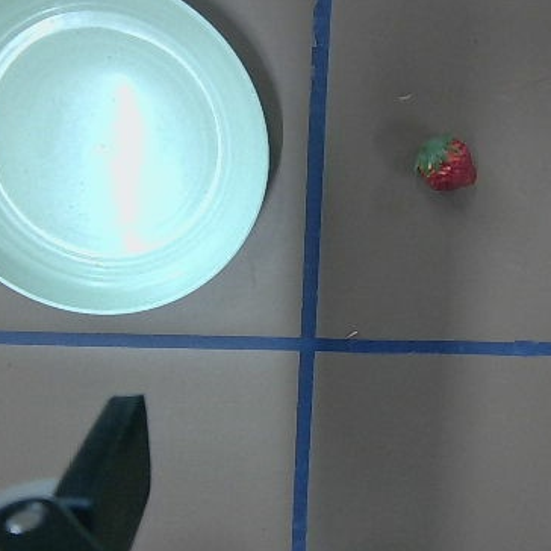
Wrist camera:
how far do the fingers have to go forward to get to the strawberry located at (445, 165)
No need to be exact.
Around 26cm.

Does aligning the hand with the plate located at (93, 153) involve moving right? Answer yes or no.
No.

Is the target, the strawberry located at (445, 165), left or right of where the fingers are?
Right.

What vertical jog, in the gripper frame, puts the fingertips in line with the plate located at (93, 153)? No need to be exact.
3cm up.

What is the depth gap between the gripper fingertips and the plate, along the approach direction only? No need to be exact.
Around 27cm.

